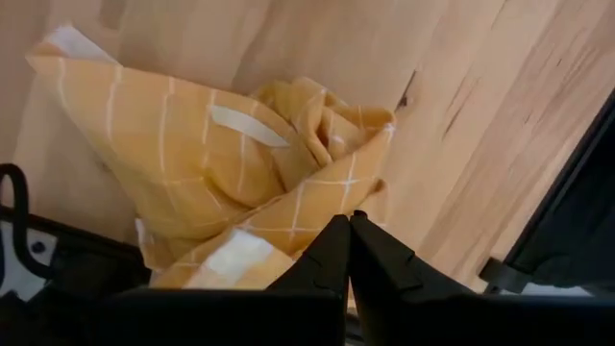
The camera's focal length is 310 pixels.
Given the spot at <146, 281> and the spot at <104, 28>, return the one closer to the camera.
The spot at <104, 28>.
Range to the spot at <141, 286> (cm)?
25.6 cm.
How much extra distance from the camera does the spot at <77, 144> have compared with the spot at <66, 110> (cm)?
4.9 cm.
